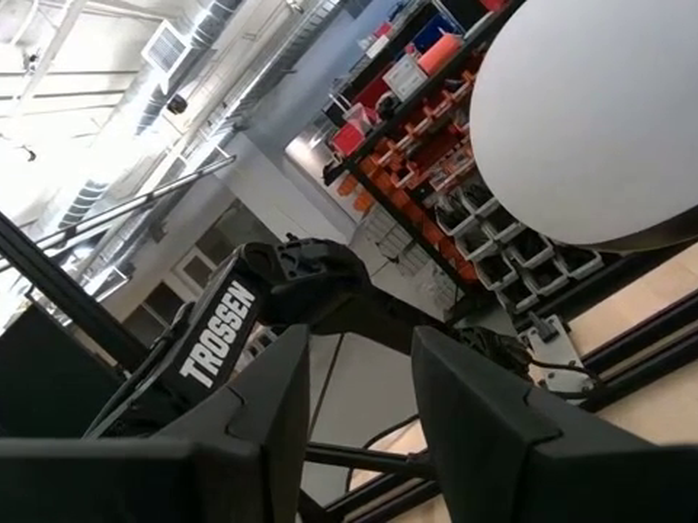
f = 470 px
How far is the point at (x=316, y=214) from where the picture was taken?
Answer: about 540.8 centimeters
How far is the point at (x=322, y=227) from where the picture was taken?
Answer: about 542.1 centimeters
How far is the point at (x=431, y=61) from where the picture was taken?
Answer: about 196.4 centimeters
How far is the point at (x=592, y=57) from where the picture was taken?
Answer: about 29.5 centimeters
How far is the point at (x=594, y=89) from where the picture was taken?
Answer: about 29.6 centimeters
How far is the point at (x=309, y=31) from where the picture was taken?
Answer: about 490.0 centimeters
